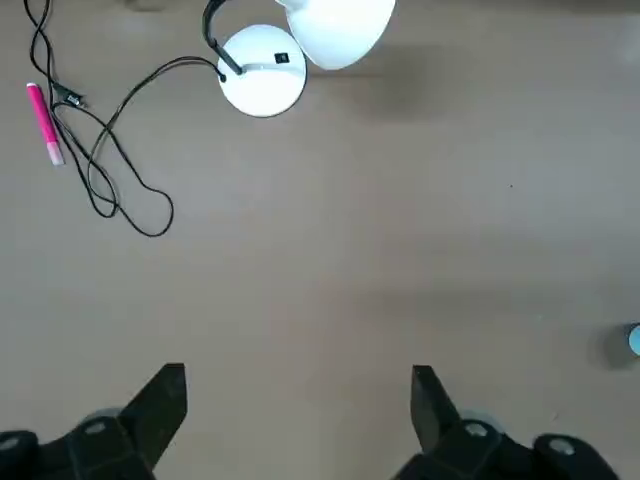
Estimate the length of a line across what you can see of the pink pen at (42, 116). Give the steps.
True size ≈ 13.0 cm
Endpoints: (31, 83), (59, 165)
Apparent size = √((59 - 31)² + (165 - 83)²) = 87 px
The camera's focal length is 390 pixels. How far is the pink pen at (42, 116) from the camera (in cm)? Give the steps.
Depth = focal length · true size / apparent size = 390 · 13.0 / 87 = 58.3 cm
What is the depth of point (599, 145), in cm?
61.1
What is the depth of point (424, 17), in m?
0.599
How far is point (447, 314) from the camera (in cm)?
64.2
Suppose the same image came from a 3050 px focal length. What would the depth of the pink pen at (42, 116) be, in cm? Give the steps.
Depth = focal length · true size / apparent size = 3050 · 13.0 / 87 = 455.7 cm
